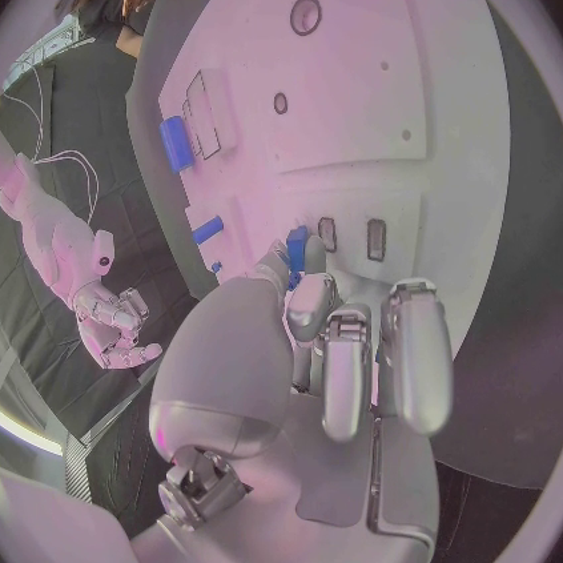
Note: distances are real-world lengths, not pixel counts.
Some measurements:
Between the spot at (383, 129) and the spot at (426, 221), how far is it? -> 4.8 cm
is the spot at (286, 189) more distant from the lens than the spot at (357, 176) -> yes
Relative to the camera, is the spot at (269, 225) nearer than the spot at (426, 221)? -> no
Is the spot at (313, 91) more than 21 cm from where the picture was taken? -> no
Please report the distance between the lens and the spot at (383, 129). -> 7.4 cm
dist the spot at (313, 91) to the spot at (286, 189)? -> 6.7 cm
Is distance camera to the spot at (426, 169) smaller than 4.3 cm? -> no
